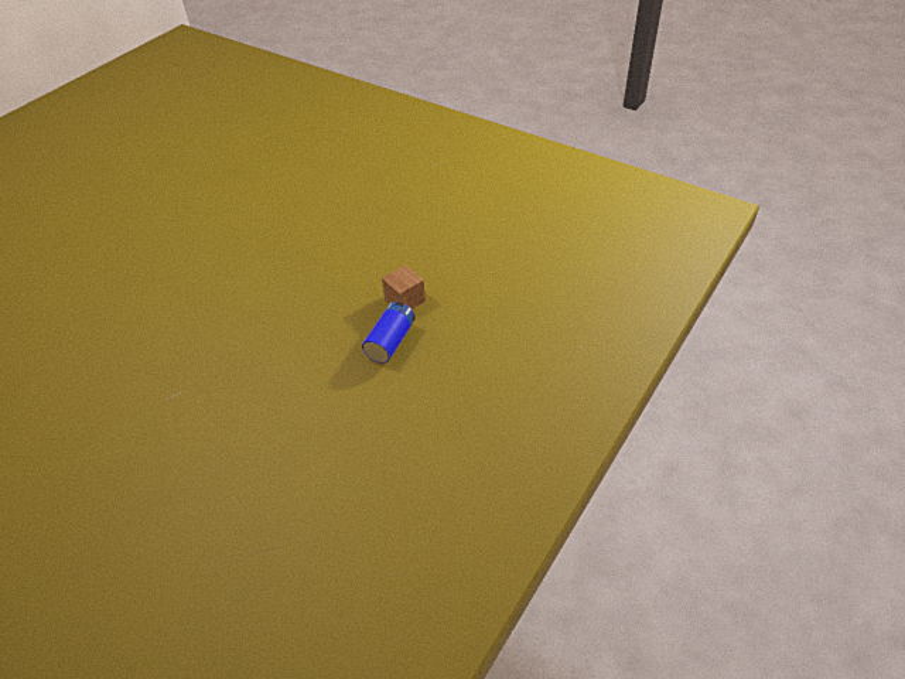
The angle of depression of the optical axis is 48 deg.
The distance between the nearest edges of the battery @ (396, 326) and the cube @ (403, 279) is 0.7 centimetres.
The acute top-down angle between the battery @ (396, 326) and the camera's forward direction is 26 deg.
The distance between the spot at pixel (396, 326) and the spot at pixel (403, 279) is 5.4 centimetres.
